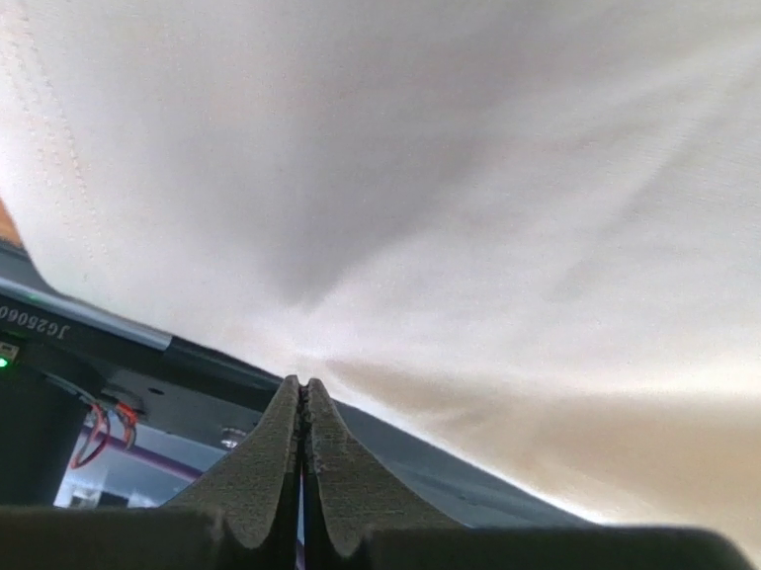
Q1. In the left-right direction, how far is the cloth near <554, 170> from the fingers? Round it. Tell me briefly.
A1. Best guess: 0.04 m right.

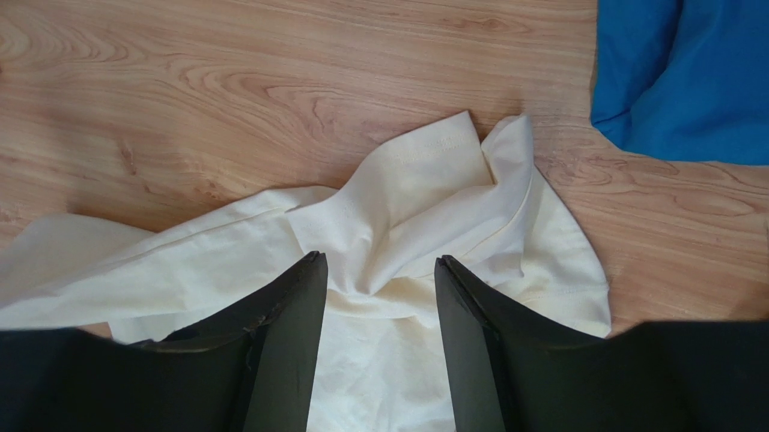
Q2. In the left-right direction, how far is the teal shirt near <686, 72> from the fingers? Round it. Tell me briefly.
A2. Best guess: 0.15 m right.

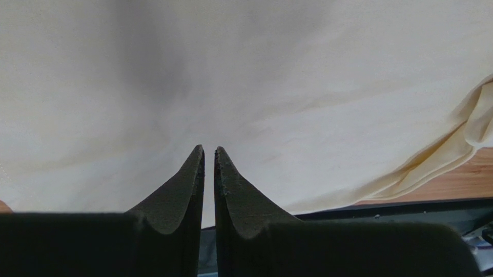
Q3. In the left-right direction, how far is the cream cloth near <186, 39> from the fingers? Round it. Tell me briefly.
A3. Best guess: 0.01 m left.

